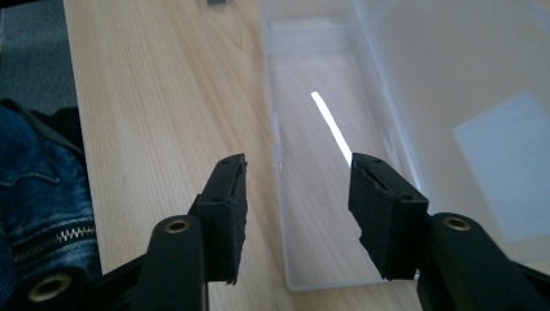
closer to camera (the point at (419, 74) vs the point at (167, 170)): point at (167, 170)
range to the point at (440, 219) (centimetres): 6.8
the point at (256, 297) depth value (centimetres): 13.6
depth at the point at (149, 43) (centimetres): 22.6
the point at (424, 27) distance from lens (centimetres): 22.9
